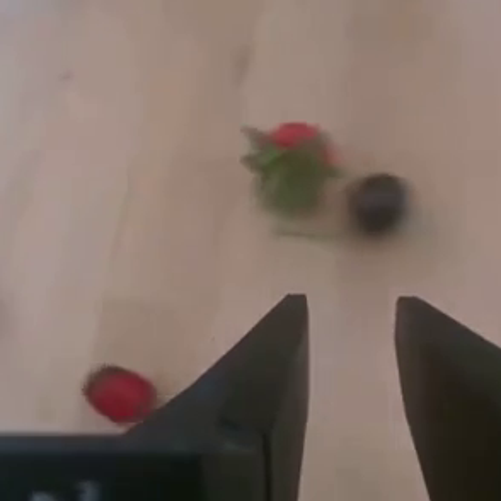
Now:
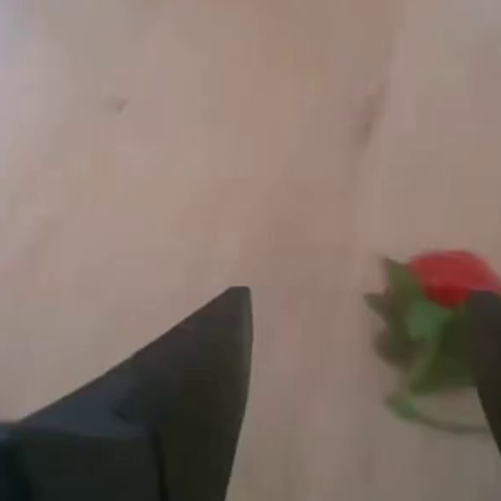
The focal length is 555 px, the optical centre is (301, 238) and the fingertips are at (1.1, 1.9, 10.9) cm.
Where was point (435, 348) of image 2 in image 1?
[280, 177]
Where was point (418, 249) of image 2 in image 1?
[279, 130]
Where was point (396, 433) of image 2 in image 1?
[272, 248]
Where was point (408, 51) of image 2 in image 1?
[265, 11]
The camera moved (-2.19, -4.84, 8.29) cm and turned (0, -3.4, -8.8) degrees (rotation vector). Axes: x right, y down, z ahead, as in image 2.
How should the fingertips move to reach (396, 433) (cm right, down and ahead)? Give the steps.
Match in image 1: (272, 248)
Lens distortion: small
With the camera's turn undone = (272, 248) rotated by (0, 3.4, 8.8) degrees = (304, 246)
Shift in y = 246 - 433 = -187 px
Pixels from centre = 246 - 238 = 8 px
Depth = (focal length * move down - pixels from centre * move ahead) / shift = (555 * (-4.84) - 8 * 8.29) / (-187) = (-2686.2 - 66.32) / (-187) = -2752.52 / (-187) = 14.7 cm
Right of the camera = (x - centre x) * depth / focal length = (396 - 301) * 14.7 / 555 = 2.5 cm
Down from the camera = (y - centre y) * depth / focal length = (433 - 238) * 14.7 / 555 = 5.2 cm
From the fingertips = (right, down, depth) - fingertips = (2.5, 5.2, 14.7) - (1.1, 1.9, 10.9) = (1.4, 3.3, 3.8) cm
Would closing now pinch that exact spot? no
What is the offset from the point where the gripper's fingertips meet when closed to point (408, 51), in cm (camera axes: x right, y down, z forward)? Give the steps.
Match in image 1: (265, 11)
Lens distortion: small
With the camera's turn undone = (265, 11) rotated by (0, 3.4, 8.8) degrees = (333, 11)
Shift in x = 333 - 408 = -75 px
Pixels from centre = 333 - 301 = 32 px
Depth = (focal length * move right - pixels from centre * move ahead) / shift = (555 * (-2.19) - 32 * 8.29) / (-75) = (-1215.45 - 265.28) / (-75) = -1480.73 / (-75) = 19.7 cm
Right of the camera = (x - centre x) * depth / focal length = (408 - 301) * 19.7 / 555 = 3.8 cm
Down from the camera = (y - centre y) * depth / focal length = (51 - 238) * 19.7 / 555 = -6.6 cm
From the fingertips = (right, down, depth) - fingertips = (3.8, -6.6, 19.7) - (1.1, 1.9, 10.9) = (2.7, -8.5, 8.8) cm
Would closing now pinch that exact spot? no
